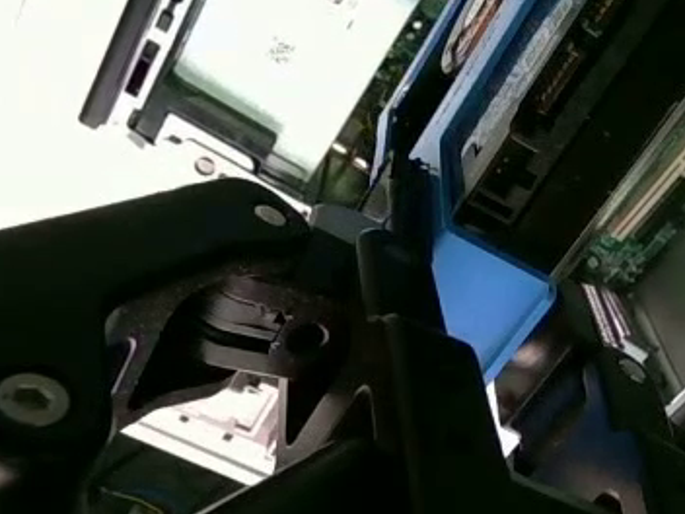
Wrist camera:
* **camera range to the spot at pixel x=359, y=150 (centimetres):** 46.9
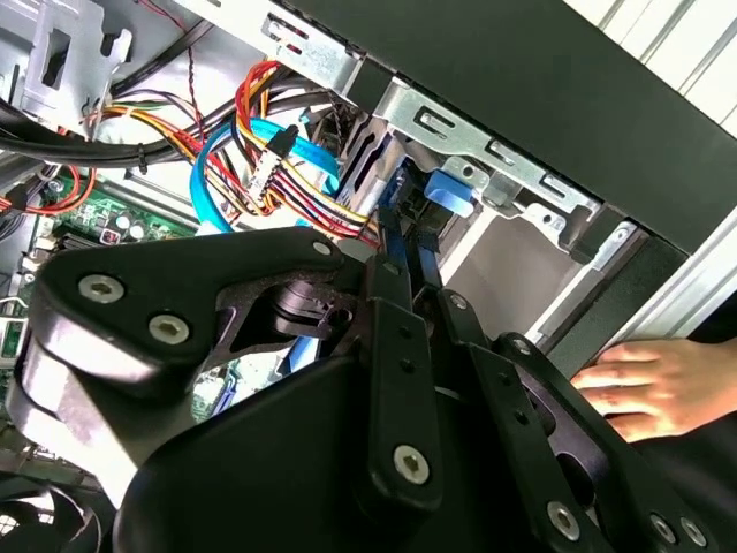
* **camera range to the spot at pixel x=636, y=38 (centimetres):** 28.4
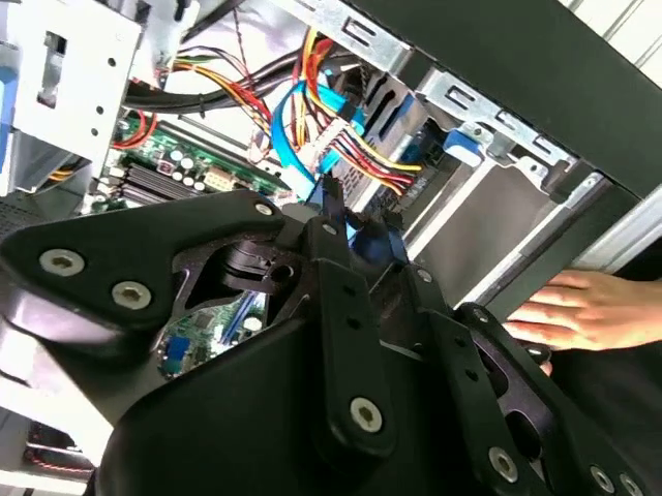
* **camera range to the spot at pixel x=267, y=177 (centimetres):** 34.4
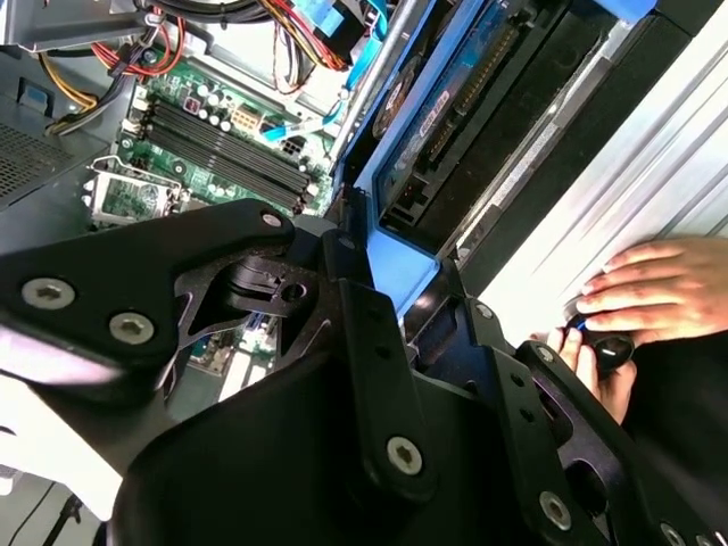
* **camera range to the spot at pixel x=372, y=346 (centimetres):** 8.2
